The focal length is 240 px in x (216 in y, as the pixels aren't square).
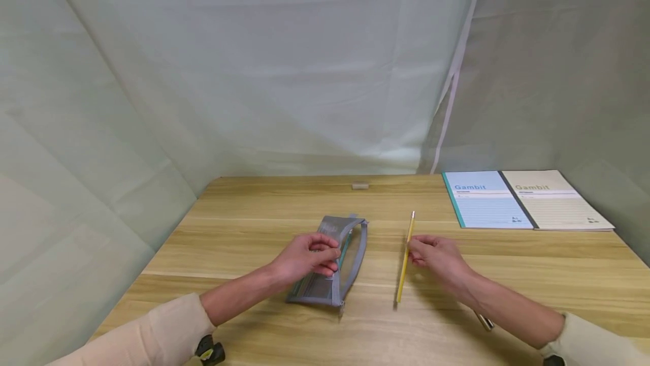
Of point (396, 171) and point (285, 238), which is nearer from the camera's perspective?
point (285, 238)

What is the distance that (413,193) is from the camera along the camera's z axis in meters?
0.64

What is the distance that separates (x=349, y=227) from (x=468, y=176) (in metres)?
0.40

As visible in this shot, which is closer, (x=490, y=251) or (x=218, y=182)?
(x=490, y=251)

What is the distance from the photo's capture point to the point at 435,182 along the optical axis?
0.67 metres

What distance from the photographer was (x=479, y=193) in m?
0.61

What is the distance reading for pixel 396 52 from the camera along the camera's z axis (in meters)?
0.44

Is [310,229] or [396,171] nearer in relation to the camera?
[310,229]

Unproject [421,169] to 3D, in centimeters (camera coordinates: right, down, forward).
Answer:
(24.7, -4.4, 68.1)

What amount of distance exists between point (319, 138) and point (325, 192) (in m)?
0.17

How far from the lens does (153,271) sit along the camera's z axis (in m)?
0.52

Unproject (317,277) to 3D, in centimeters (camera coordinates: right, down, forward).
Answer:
(-3.4, 20.4, 47.0)

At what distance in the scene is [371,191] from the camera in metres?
0.66

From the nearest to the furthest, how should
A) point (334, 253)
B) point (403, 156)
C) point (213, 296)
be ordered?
point (213, 296) < point (334, 253) < point (403, 156)

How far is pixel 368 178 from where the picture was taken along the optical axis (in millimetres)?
705

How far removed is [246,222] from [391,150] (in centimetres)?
42.5

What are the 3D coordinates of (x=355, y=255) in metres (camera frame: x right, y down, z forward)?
(0.044, 0.168, 0.503)

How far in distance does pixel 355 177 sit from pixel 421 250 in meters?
0.36

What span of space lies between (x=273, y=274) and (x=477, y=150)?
0.59 metres

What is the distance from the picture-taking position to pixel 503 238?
0.51 metres

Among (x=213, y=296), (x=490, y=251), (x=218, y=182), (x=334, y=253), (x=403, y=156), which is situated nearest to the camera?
(x=213, y=296)

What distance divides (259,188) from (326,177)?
20.2 cm

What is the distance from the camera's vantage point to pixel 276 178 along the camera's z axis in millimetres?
737
